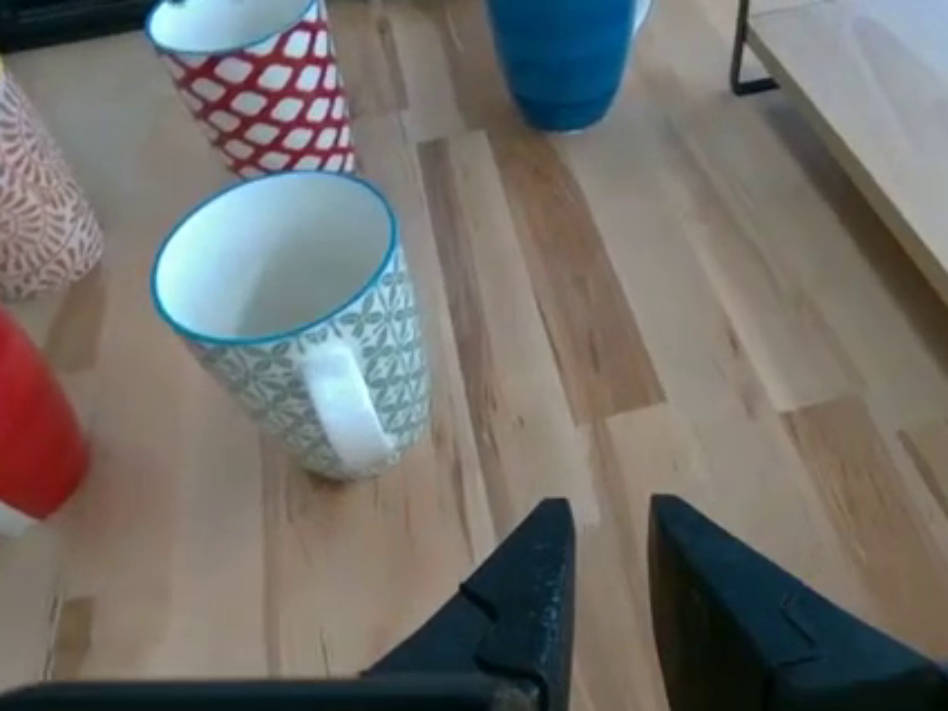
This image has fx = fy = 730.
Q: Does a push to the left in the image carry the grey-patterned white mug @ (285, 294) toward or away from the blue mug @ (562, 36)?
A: away from
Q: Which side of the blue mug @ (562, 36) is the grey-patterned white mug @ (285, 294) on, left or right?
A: left
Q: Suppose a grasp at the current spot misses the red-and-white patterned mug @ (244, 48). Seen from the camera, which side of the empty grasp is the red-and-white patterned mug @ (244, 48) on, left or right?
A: left
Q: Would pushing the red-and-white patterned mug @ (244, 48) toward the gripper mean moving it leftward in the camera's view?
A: no
